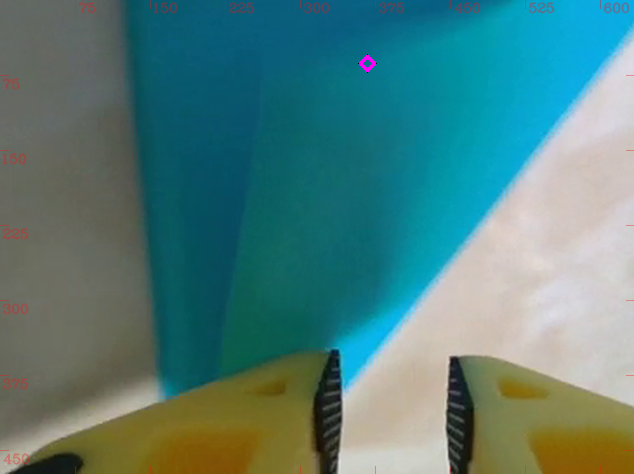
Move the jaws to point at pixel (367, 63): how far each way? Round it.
0 centimetres left, 4 centimetres up
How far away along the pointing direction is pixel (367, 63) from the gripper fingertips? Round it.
2 centimetres
